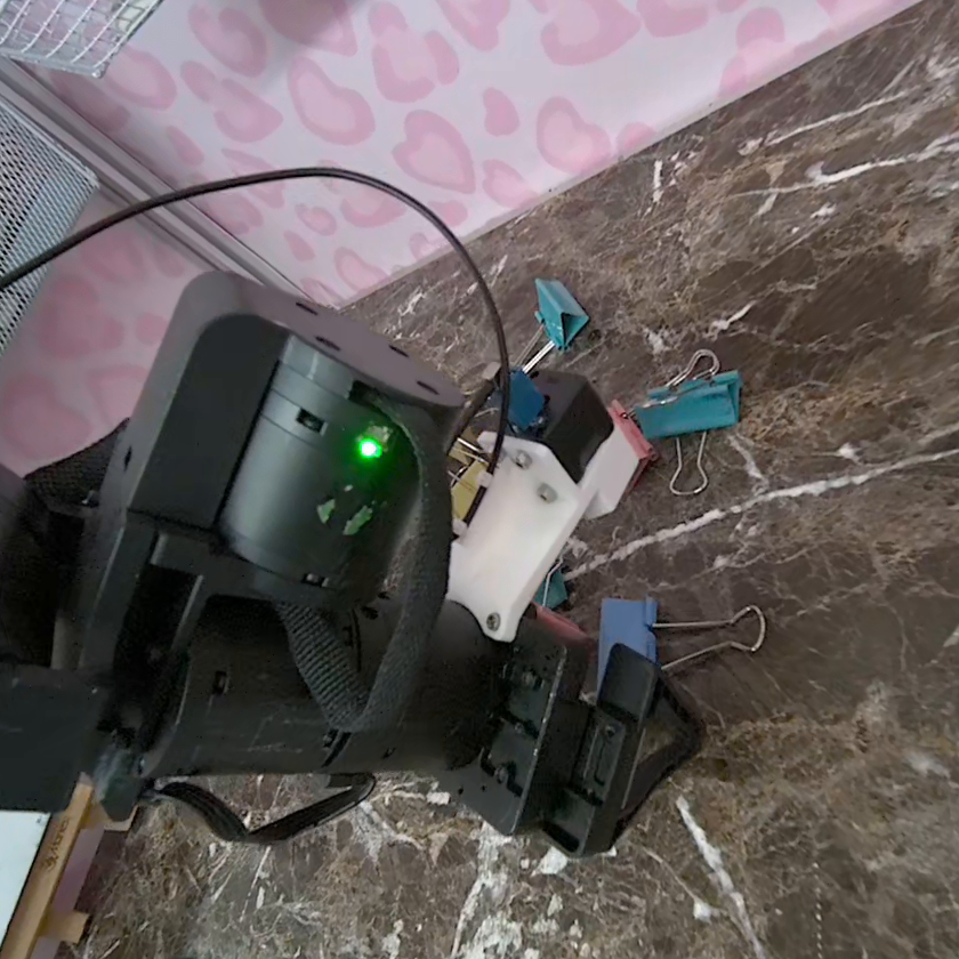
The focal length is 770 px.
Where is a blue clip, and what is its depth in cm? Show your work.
Location: (691, 408)
Endpoints: (634, 416), (739, 397)
Size in pixels = √((739 − 634)² + (416 − 397)²) = 107 px
Real size ≈ 5.3 cm
Distance from the camera = focal length × real size ÷ size in pixels = 770 × 5.3 ÷ 107 = 38.1 cm
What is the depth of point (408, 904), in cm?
39.8
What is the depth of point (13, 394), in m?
0.68
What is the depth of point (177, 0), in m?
0.58
